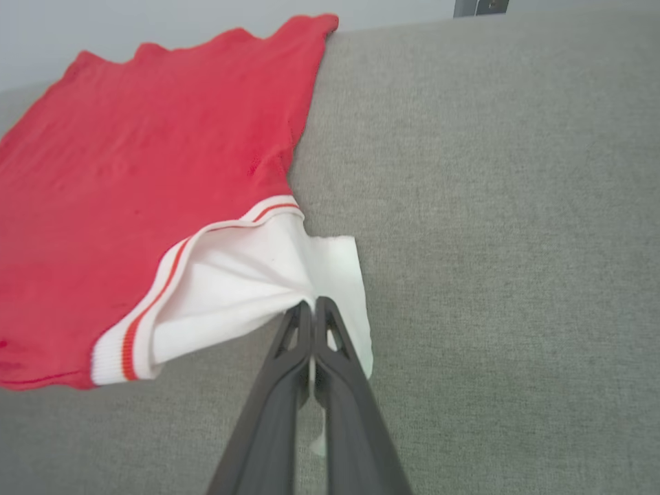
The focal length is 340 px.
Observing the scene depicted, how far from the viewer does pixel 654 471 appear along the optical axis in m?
0.161

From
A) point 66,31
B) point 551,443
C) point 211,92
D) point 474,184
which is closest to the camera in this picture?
point 551,443

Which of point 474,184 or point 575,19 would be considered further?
point 575,19

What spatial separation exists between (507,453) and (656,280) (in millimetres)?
130

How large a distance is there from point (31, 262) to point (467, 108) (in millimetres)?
341

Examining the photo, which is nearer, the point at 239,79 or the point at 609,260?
the point at 609,260

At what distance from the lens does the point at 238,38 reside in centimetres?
35.2

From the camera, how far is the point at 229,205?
228 mm

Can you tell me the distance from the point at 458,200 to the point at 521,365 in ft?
0.348

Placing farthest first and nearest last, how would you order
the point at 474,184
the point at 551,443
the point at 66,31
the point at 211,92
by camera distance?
the point at 66,31 → the point at 211,92 → the point at 474,184 → the point at 551,443

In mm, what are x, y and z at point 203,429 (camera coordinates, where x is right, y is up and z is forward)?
(-73, -106, 193)

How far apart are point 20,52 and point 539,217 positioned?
816 millimetres

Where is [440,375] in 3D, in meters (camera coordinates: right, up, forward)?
(0.060, -0.070, 0.189)

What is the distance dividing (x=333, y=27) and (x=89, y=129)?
0.857ft

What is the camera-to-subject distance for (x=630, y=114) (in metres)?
0.254

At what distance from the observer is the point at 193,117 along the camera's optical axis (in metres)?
0.286

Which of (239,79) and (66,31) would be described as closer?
(239,79)

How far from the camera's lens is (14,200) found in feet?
0.877

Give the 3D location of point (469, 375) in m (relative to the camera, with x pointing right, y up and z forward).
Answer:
(0.075, -0.069, 0.188)

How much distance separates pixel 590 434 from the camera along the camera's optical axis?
0.558ft

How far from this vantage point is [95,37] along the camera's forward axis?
0.526 metres

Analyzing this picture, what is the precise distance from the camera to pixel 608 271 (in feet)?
0.664

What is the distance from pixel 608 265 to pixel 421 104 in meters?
0.169
